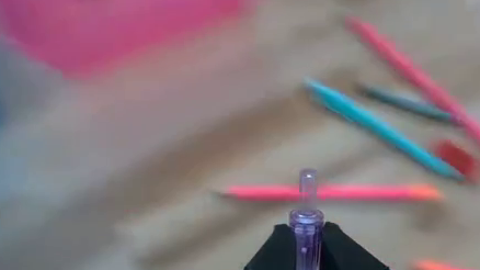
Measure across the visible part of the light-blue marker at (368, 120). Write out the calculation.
Real span ≈ 15.9 cm
Endpoints: (306, 84), (464, 178)
Span in pixels = √((464 − 306)² + (178 − 84)²) = 184 px
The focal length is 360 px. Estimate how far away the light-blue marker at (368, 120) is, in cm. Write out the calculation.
Depth = focal length × real span / span in pixels = 360 × 15.9 / 184 = 31.1 cm
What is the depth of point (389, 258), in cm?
28.9
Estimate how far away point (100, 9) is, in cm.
28.8
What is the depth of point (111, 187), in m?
0.27
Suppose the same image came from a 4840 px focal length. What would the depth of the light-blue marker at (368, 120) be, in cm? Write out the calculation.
Depth = focal length × real span / span in pixels = 4840 × 15.9 / 184 = 418.2 cm
